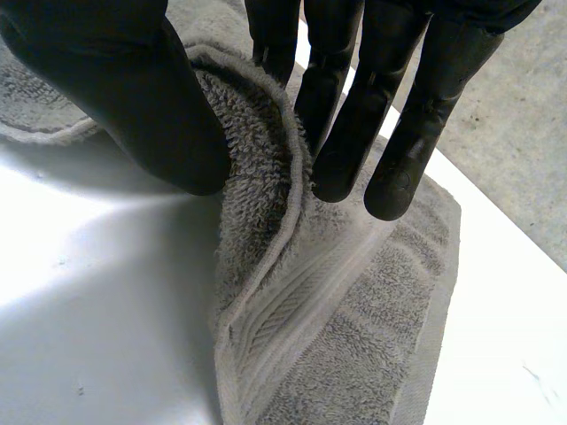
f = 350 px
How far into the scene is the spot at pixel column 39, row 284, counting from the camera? ~12.0 centimetres
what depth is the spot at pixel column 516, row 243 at ~50.4 centimetres
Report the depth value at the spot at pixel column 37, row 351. ~10.8 centimetres
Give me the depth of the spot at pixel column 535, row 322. ~33.8 centimetres
